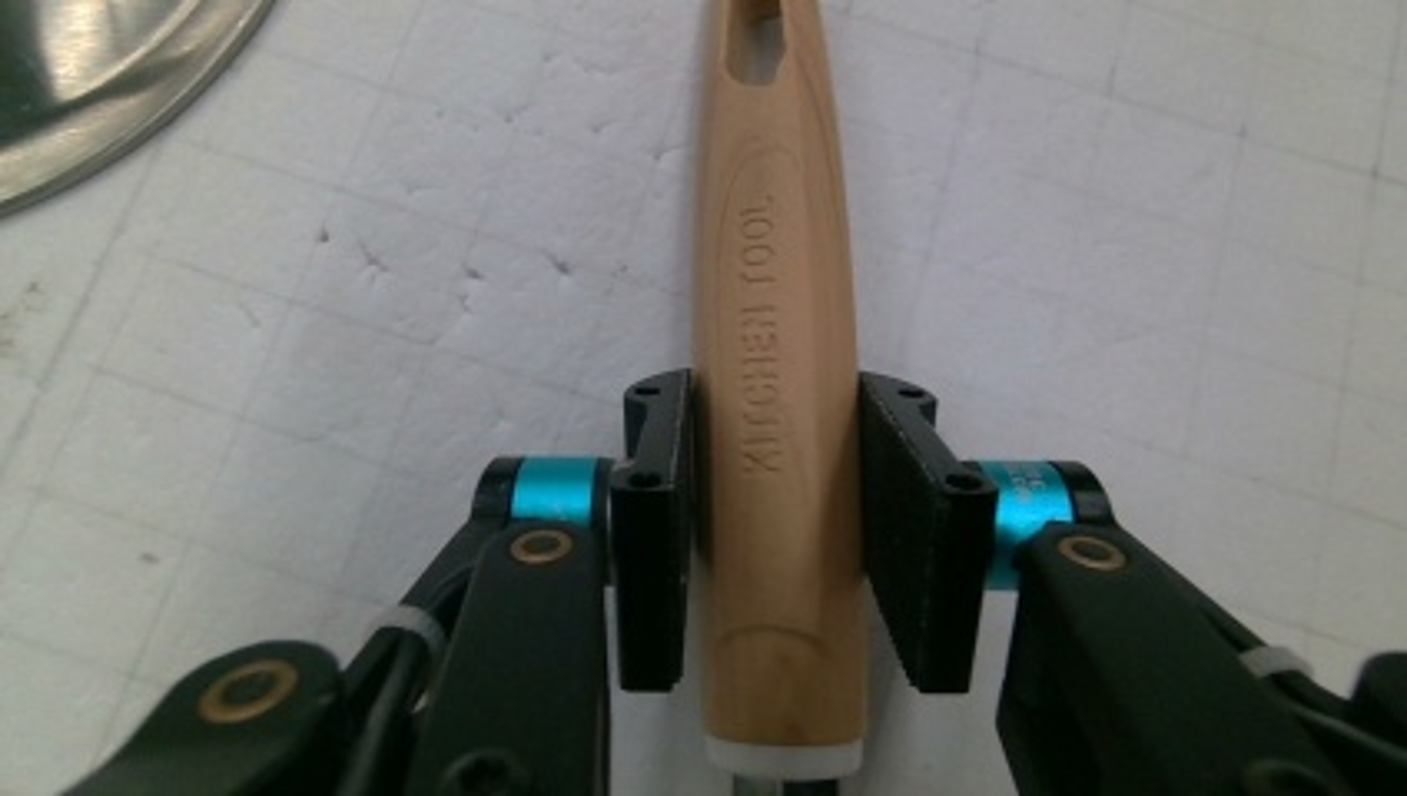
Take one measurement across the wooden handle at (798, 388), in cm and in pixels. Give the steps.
Actual size ≈ 1.8 cm
Edges: (702, 391), (855, 387)
Size in pixels = √((855 - 702)² + (391 - 387)²) = 153 px
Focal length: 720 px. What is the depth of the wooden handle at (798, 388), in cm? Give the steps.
Distance from the camera = focal length · actual size / size in pixels = 720 · 1.8 / 153 = 8.5 cm
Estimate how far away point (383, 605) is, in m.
0.106
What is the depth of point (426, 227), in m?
0.116
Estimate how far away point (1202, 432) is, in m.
0.116
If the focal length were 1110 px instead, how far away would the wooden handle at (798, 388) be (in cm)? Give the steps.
Distance from the camera = focal length · actual size / size in pixels = 1110 · 1.8 / 153 = 13.1 cm
